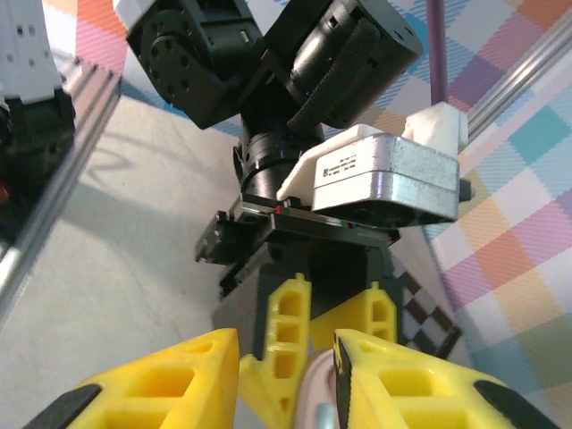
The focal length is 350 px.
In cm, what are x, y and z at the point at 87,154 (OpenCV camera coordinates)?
(-29.9, -9.4, 53.5)

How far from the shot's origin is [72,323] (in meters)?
0.383

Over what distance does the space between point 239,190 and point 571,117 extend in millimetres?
611

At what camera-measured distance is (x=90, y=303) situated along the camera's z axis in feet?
1.327

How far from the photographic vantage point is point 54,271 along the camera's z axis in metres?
0.409

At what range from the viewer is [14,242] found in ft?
1.341

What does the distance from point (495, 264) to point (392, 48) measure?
2.098ft

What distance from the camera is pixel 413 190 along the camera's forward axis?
11.3 centimetres

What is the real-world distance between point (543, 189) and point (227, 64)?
655 millimetres

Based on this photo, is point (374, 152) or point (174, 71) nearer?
point (374, 152)

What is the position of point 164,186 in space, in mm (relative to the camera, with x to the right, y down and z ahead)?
(-188, -47, 565)

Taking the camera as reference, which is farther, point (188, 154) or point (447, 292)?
point (447, 292)

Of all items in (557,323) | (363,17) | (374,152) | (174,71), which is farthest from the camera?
(557,323)

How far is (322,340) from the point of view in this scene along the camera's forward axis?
0.625 feet

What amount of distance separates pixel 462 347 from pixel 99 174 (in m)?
0.695

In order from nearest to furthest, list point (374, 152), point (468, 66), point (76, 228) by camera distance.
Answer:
point (374, 152) < point (76, 228) < point (468, 66)

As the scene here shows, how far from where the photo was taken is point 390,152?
11.1 centimetres

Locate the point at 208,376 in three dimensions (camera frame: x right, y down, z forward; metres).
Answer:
(-0.014, 0.031, 0.066)

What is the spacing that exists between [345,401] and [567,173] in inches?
28.21

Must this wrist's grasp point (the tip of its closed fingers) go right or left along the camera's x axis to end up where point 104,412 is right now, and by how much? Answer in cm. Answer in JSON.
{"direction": "left", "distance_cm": 3.0}

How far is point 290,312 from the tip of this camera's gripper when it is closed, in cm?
5.7

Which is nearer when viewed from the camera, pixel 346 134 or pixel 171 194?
pixel 346 134

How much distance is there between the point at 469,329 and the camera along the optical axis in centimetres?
67.7

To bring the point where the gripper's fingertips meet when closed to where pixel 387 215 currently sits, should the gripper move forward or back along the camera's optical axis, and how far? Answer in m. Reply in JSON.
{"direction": "forward", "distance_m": 0.039}

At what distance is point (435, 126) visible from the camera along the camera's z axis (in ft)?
0.459

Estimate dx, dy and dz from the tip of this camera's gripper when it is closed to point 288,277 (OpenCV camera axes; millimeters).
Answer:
(1, -9, 56)

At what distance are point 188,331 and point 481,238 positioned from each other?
1.971 feet
